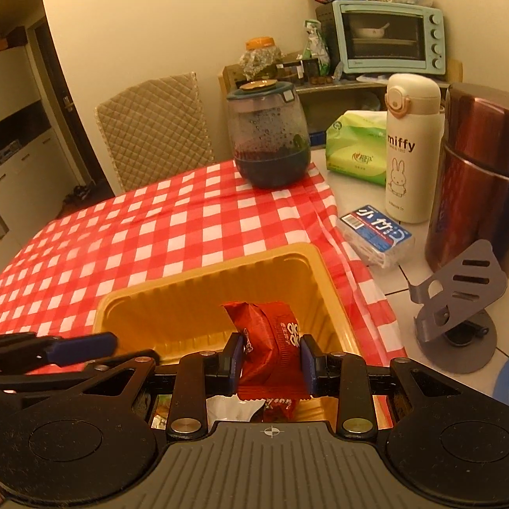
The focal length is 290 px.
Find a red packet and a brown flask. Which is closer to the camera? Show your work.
Red packet: at (271, 370), depth ≈ 12.3 cm
Brown flask: at (499, 138), depth ≈ 15.9 cm
Comparison: 12.3 < 15.9
Answer: red packet
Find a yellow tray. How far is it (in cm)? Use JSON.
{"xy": [177, 315], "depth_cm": 26.7}
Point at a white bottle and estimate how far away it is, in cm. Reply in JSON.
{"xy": [414, 128], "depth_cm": 25.9}
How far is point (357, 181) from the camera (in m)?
0.443
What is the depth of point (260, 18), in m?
0.889
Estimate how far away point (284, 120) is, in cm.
38.1
